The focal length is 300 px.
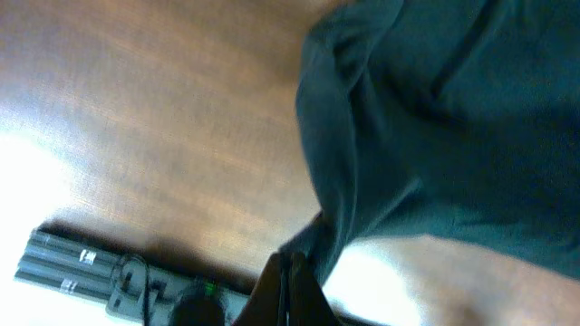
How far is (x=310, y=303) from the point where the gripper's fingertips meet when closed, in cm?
3.4

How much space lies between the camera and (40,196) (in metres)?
0.32

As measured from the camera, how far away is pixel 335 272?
16.20 inches

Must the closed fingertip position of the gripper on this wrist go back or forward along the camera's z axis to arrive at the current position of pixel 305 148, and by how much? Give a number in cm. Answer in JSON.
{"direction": "forward", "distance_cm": 26.3}

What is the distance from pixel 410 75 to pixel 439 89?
0.05 meters

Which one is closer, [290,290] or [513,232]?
[290,290]

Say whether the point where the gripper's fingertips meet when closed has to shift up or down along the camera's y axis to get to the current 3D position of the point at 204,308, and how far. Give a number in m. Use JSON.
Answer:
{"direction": "down", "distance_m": 0.119}

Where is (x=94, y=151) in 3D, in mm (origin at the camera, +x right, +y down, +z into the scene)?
(-220, -13, 327)

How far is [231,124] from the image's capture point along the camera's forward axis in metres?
0.35

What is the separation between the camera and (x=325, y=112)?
1.152 feet

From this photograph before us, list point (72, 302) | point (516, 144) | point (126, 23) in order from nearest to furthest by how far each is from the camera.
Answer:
point (126, 23), point (72, 302), point (516, 144)

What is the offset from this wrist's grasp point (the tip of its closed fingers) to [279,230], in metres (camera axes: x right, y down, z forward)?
(-0.014, 0.054, 0.290)

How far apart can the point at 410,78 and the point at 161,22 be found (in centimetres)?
30.6

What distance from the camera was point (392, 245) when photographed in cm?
42.3

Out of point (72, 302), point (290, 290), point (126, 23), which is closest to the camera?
point (290, 290)

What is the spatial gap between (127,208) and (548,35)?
1.961 ft

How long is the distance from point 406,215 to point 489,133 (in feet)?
0.56

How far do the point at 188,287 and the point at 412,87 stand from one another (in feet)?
1.22

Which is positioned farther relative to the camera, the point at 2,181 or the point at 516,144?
the point at 516,144

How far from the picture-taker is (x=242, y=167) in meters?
0.36

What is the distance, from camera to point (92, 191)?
33.3 centimetres

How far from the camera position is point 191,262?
36.9 cm

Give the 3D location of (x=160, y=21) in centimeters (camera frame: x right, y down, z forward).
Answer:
(-14.2, -15.5, 31.8)

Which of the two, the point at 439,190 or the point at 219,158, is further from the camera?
the point at 439,190

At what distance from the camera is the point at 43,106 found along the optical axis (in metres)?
0.31

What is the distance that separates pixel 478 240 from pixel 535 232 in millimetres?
89

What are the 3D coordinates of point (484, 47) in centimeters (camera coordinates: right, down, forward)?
(25.8, -15.5, 39.0)
